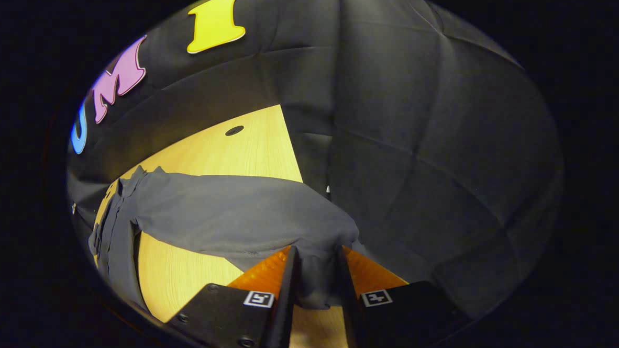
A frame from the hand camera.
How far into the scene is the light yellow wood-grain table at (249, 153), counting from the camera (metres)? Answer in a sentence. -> The light yellow wood-grain table at (249, 153) appears at a camera distance of 0.302 m.
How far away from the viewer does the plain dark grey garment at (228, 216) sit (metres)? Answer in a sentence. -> The camera's distance to the plain dark grey garment at (228, 216) comes out to 0.171 m.
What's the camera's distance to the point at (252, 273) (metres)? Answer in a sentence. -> The picture puts the point at (252, 273) at a depth of 0.086 m.
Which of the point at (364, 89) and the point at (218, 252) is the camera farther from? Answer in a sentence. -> Given the point at (364, 89) and the point at (218, 252), the farther one from the lens is the point at (364, 89).
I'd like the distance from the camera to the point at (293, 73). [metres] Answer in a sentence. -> Looking through the camera, the point at (293, 73) is about 0.432 m away.
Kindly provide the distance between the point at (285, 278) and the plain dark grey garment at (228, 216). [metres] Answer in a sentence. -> Between the point at (285, 278) and the plain dark grey garment at (228, 216), the distance is 0.120 m.
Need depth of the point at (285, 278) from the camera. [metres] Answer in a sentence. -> The camera sees the point at (285, 278) at a depth of 0.082 m.
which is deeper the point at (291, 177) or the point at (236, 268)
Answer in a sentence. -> Comparing the point at (236, 268) and the point at (291, 177), the more distant object is the point at (291, 177).
